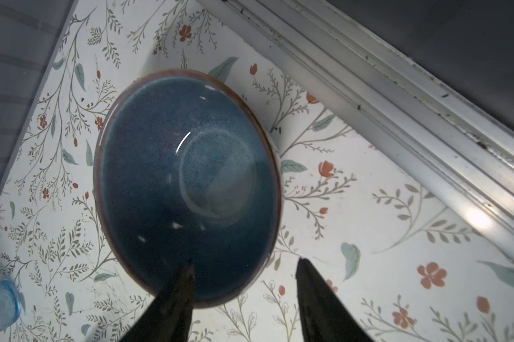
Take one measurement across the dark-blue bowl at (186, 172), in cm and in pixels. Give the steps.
Actual span ≈ 13.7 cm
Opposite edges: (159, 72), (215, 304)
Span in pixels = √((215 - 159)² + (304 - 72)²) = 239 px
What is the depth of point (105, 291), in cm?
25.6
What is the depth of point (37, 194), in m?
0.29
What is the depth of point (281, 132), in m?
0.17
